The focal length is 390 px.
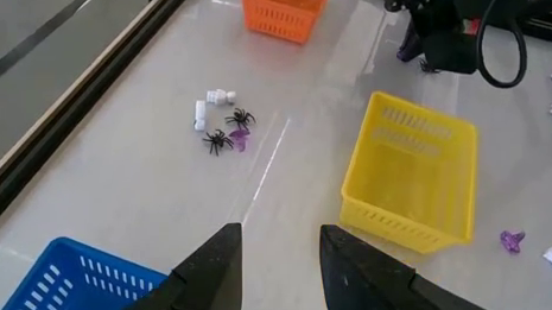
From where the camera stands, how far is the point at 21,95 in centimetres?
155.0

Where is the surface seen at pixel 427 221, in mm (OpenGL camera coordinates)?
(151, -67, -391)

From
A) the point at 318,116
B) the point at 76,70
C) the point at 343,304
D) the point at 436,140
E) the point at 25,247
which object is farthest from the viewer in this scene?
the point at 76,70

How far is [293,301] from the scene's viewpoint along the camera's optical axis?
0.325 metres

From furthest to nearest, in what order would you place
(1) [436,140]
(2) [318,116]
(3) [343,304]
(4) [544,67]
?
(4) [544,67] → (2) [318,116] → (1) [436,140] → (3) [343,304]

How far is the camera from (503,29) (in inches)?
25.97

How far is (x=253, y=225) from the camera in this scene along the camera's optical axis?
0.364 metres

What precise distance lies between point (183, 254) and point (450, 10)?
38.0cm

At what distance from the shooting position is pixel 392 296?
0.217 feet

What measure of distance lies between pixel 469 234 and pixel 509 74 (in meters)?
0.360

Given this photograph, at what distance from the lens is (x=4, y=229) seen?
1.054 ft

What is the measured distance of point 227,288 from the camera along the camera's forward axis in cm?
7.2

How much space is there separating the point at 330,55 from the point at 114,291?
16.16 inches

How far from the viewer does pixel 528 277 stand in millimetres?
376

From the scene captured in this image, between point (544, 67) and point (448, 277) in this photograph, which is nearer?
point (448, 277)

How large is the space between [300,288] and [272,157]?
145 millimetres

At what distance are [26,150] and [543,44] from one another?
2.449ft

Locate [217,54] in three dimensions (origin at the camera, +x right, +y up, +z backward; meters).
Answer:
(-0.079, 0.134, -0.515)

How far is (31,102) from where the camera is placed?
1.529 meters

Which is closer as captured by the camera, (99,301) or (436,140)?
(99,301)

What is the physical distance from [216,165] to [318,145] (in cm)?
11.9

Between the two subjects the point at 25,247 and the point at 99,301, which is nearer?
the point at 99,301

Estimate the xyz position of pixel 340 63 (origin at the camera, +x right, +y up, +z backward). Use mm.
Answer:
(86, 124, -540)
